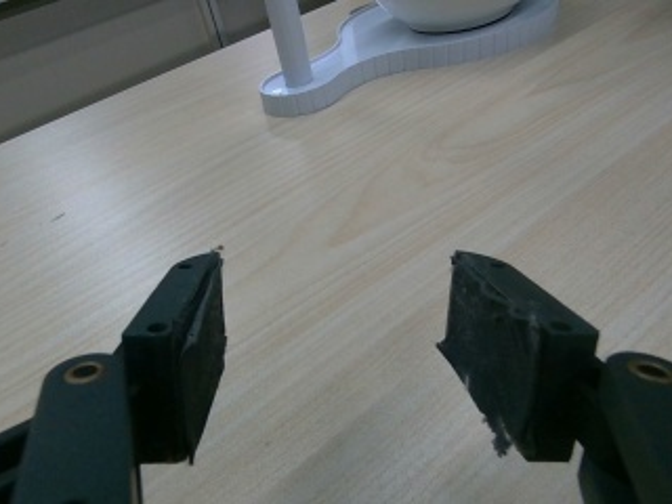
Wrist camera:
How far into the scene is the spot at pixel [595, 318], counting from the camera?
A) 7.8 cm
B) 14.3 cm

B

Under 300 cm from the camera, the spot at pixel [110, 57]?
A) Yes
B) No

A

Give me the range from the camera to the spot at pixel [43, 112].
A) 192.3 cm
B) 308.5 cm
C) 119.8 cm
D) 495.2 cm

C

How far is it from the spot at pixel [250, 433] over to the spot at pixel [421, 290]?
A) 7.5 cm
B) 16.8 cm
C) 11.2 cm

A

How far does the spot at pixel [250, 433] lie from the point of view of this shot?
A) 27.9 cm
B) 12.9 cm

B

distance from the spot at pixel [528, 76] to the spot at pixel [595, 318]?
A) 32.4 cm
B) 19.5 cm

B

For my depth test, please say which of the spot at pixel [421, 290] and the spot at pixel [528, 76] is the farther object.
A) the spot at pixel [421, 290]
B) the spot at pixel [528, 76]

B

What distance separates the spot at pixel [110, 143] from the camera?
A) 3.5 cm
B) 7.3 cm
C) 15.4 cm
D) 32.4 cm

D

